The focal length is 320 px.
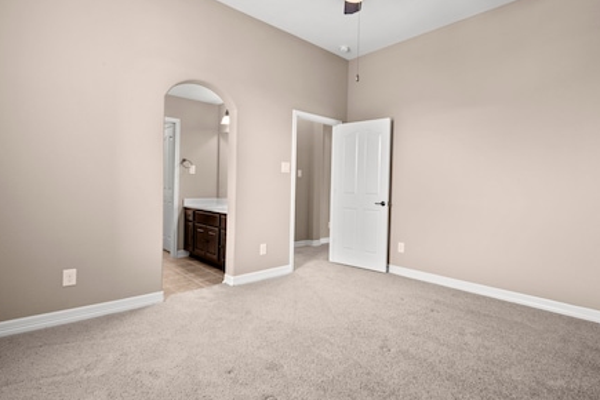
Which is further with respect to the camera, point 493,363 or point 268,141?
point 268,141

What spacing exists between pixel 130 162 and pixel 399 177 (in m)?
3.08

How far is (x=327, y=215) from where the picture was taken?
6.34 m

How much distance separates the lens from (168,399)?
1738mm

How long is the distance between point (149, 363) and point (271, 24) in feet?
11.8

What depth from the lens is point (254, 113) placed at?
12.2 ft

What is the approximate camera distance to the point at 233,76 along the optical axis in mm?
3533

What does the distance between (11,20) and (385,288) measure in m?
3.95

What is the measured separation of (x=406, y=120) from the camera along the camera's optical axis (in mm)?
4130

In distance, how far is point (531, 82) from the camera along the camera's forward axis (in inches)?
122

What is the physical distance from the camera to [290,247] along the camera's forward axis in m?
4.18

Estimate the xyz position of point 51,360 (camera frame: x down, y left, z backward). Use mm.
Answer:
(999, 1540, -2090)

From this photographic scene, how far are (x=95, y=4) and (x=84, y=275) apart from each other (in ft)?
7.21

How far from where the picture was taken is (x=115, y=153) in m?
2.80

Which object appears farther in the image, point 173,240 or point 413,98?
point 173,240

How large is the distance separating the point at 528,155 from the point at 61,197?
4175 millimetres

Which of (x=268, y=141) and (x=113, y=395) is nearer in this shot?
(x=113, y=395)

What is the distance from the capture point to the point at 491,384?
1.87 meters

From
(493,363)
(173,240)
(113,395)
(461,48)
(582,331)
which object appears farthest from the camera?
(173,240)

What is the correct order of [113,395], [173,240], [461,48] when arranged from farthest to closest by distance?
1. [173,240]
2. [461,48]
3. [113,395]

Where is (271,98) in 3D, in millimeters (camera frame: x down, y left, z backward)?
(-1213, 333, -3871)

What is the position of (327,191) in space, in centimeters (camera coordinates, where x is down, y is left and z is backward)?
(-18, -55, -628)

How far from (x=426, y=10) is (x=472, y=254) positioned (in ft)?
8.84
